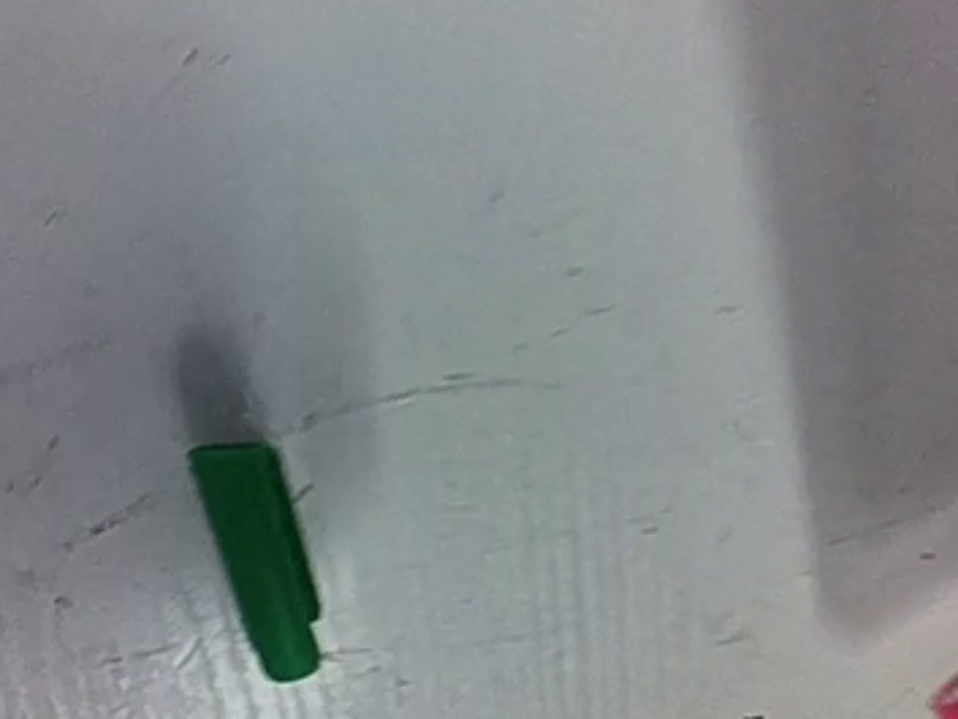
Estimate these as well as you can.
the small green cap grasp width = 1.2 centimeters
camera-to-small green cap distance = 13.7 centimeters
